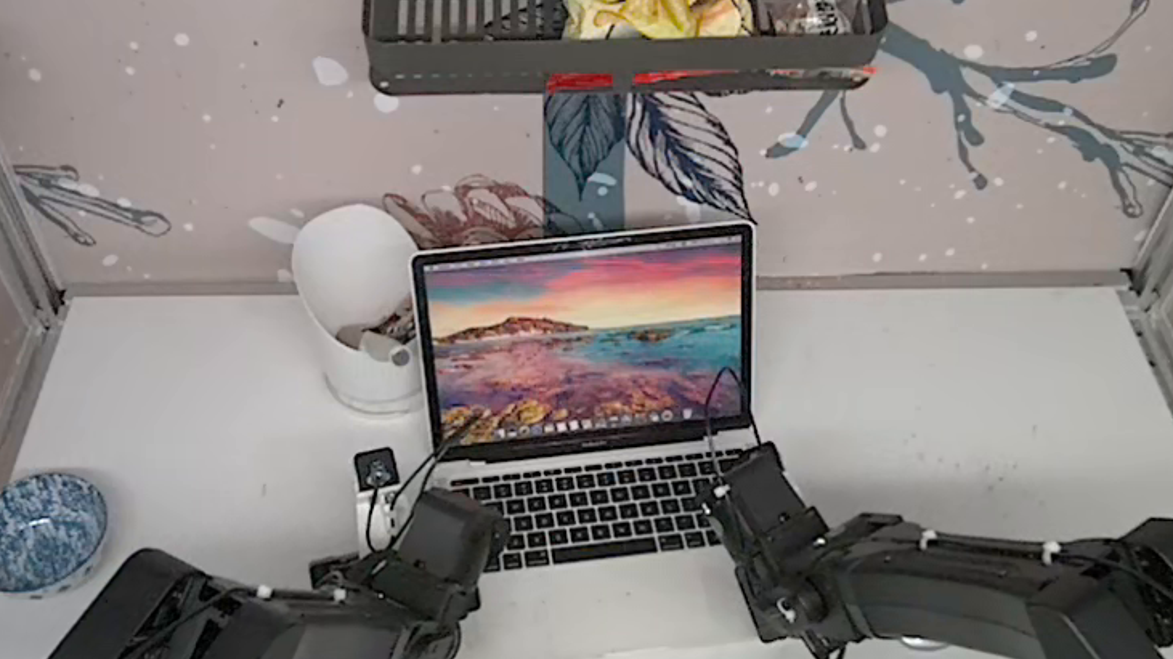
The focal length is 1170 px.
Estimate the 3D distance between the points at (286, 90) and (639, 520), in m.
0.53
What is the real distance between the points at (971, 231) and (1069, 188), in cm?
10.5
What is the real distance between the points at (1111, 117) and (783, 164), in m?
0.32
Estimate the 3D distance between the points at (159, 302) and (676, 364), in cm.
56.3
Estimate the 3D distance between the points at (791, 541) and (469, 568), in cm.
22.5
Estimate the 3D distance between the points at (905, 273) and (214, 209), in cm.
74.6
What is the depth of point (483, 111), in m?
1.14
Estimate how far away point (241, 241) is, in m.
1.24
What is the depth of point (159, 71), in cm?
108.9
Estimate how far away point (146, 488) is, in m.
1.07
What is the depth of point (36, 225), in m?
1.22
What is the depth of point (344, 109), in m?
1.14
